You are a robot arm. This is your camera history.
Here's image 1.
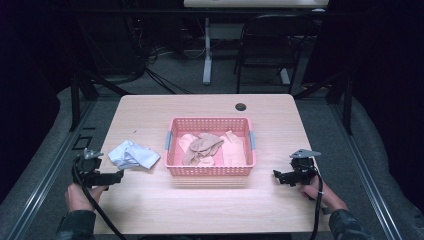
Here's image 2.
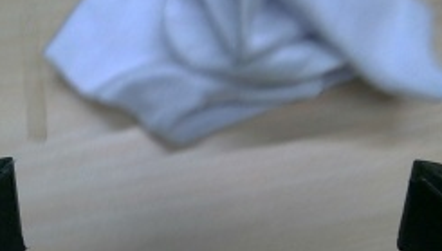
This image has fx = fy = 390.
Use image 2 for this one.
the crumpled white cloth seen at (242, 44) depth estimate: 0.170 metres.
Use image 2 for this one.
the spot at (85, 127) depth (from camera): 0.183 metres.
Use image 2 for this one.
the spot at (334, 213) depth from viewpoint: 0.175 metres.
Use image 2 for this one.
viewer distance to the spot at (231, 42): 0.175 metres.
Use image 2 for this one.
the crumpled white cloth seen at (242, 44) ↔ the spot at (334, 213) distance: 0.083 metres.
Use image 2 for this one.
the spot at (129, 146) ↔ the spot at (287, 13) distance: 0.093 metres.
